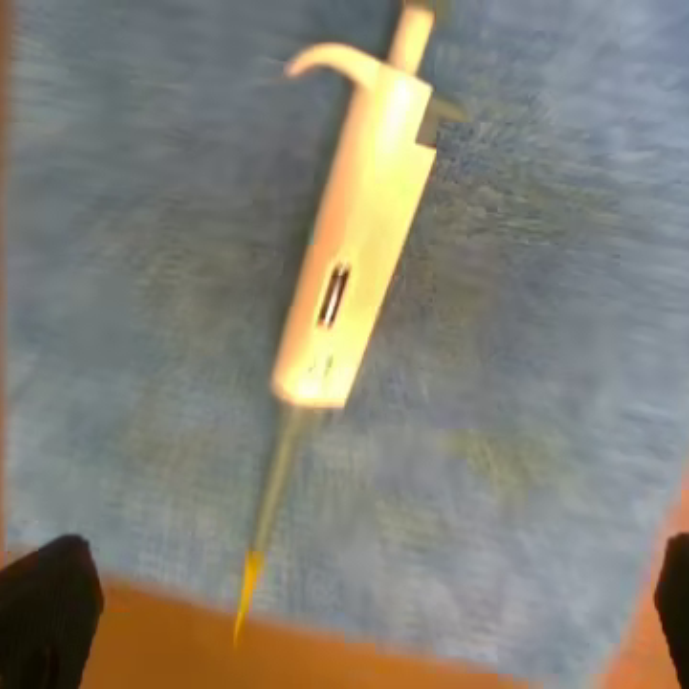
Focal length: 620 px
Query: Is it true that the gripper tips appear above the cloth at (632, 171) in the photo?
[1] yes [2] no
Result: [2] no
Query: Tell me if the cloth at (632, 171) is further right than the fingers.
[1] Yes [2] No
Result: [1] Yes
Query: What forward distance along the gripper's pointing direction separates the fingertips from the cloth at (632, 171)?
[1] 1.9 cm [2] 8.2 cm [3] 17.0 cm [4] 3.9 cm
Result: [3] 17.0 cm
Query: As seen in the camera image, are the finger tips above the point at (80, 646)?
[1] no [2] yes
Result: [2] yes
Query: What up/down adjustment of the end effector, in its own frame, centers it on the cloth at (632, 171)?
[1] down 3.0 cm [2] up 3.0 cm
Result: [2] up 3.0 cm
